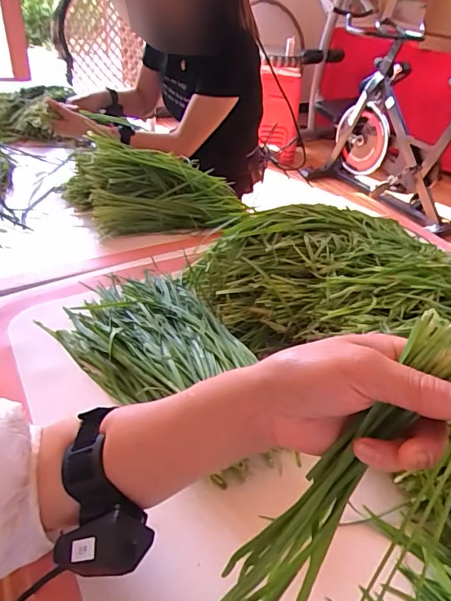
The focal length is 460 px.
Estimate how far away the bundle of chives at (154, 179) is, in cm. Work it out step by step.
Opposite edges: (75, 166), (246, 211)
True size ≈ 31.8 cm
Size in the image = sqrt((246 - 75)^2 + (211 - 166)^2) = 177 px
Distance = focal length * true size / size in the image = 460 * 31.8 / 177 = 82.6 cm
